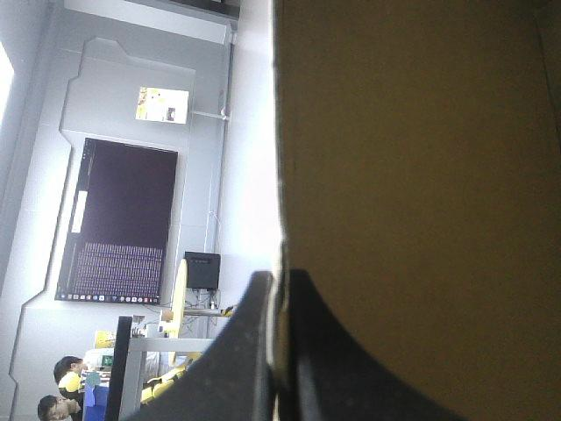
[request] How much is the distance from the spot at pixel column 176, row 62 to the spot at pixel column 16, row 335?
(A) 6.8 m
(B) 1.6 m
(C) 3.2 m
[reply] (C) 3.2 m
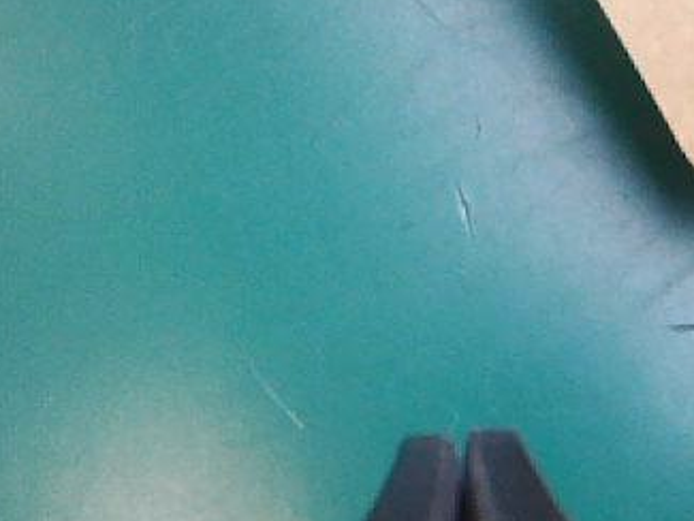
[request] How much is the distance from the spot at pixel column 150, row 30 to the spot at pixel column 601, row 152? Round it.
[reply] 0.1 m
